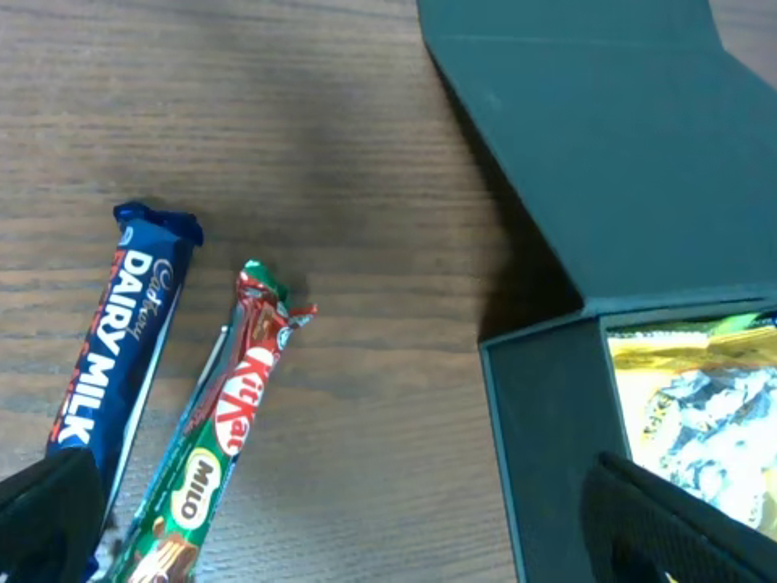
Q: How much lateral travel brings the tool tip in line with the green KitKat Milo bar at (227, 429) in mm? No need to be exact. Return JSON. Count right as positive.
A: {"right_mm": -39}
Q: find the forward offset of the blue Dairy Milk bar at (122, 348) from the fingertips along the approach axis
Use mm. No need to be exact. Return JSON.
A: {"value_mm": 95}
Q: sideways move needed to align with the blue Dairy Milk bar at (122, 348) in mm? No need to be exact. Return JSON. Use signs: + is right.
A: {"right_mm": -79}
Q: The green KitKat Milo bar at (227, 429): still ahead of the fingertips after they advance 40 millimeters in the direction they face? Return JSON.
A: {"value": true}
